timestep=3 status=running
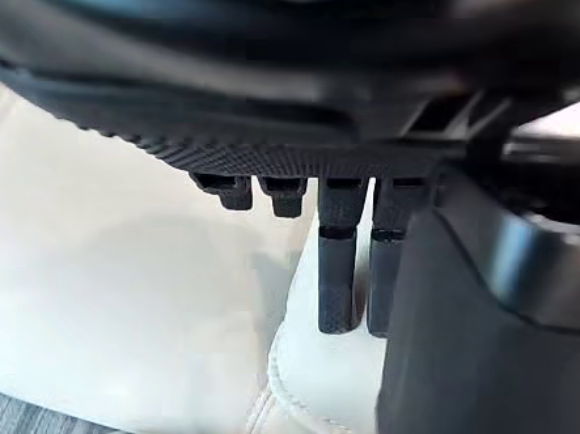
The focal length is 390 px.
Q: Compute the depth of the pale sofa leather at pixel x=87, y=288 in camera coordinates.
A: 0.221 m.
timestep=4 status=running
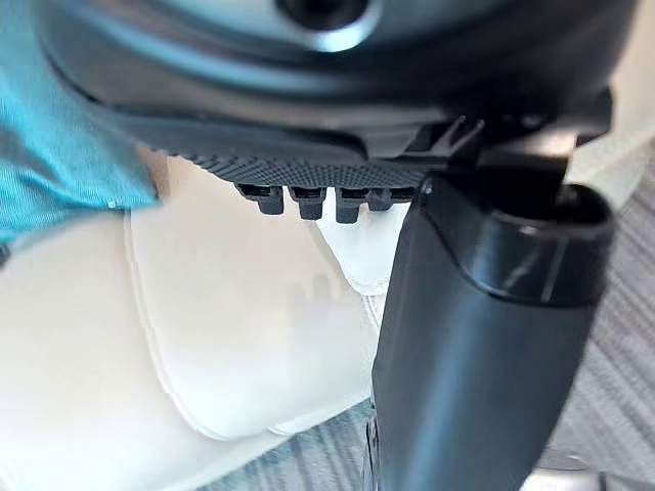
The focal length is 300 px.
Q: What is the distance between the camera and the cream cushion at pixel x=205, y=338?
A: 0.272 m.
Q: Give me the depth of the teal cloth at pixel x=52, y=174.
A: 0.290 m.
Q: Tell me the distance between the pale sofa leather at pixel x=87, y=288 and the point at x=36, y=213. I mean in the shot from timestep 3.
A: 0.051 m.
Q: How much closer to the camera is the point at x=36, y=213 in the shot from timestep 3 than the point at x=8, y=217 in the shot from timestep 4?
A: 0.064 m.
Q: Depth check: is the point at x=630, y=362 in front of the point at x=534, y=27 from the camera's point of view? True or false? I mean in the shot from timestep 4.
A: False.
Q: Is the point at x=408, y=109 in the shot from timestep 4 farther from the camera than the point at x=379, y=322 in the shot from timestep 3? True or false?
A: False.
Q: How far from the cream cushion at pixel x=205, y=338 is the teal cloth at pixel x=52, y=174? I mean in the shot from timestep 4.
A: 0.219 m.
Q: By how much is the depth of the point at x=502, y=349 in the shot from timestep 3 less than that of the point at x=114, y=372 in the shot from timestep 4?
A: 0.240 m.
